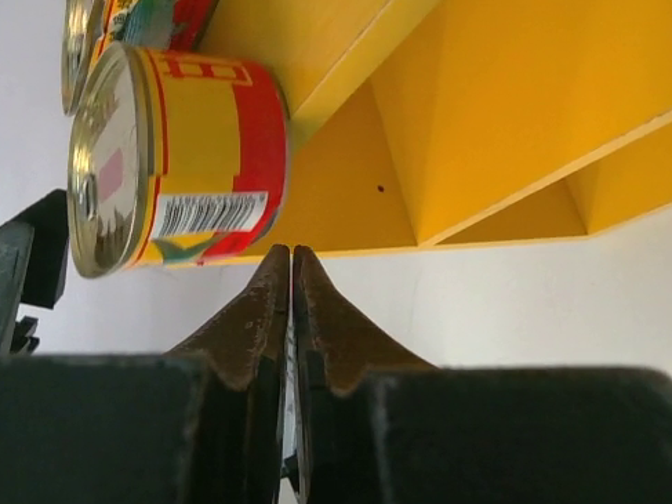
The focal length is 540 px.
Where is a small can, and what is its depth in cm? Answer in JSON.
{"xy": [178, 162], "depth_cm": 13.9}
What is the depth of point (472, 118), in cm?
30.1
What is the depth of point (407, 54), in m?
0.35
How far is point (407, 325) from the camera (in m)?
0.64
